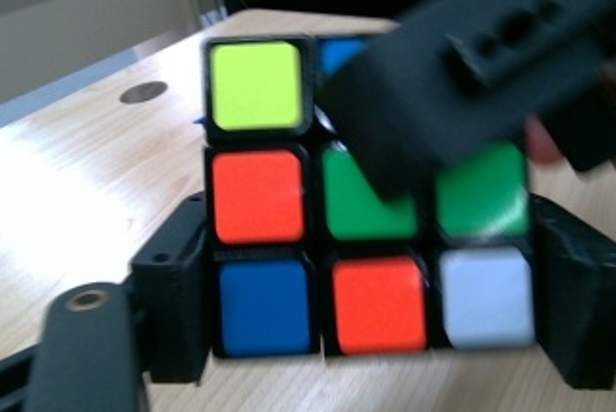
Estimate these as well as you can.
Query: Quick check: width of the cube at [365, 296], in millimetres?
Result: 17 mm
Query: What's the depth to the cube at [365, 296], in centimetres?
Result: 7.5 cm
